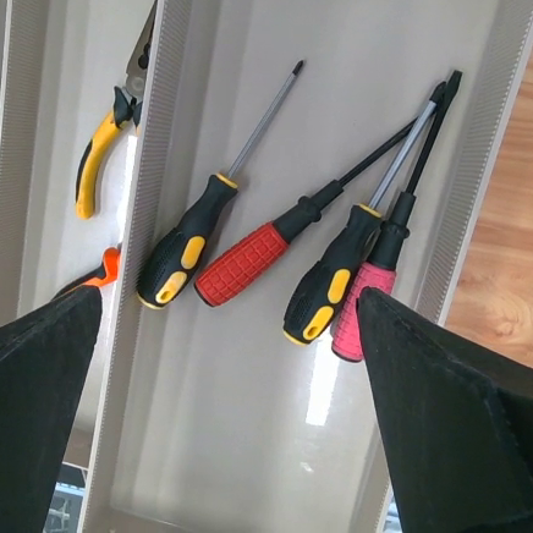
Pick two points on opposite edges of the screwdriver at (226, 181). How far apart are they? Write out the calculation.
Real span ≈ 15.2 cm
Edges: (145, 303), (300, 71)
Span in pixels = √((300 − 145)² + (303 − 71)²) = 279 px
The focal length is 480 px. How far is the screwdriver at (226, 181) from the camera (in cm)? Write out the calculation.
Distance from the camera = focal length × real span ÷ span in pixels = 480 × 15.2 ÷ 279 = 26.2 cm
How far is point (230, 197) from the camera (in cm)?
26.2
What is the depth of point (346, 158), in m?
0.259
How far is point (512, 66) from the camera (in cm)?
20.9
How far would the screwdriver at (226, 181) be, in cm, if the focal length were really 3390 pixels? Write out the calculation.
Distance from the camera = focal length × real span ÷ span in pixels = 3390 × 15.2 ÷ 279 = 184.7 cm
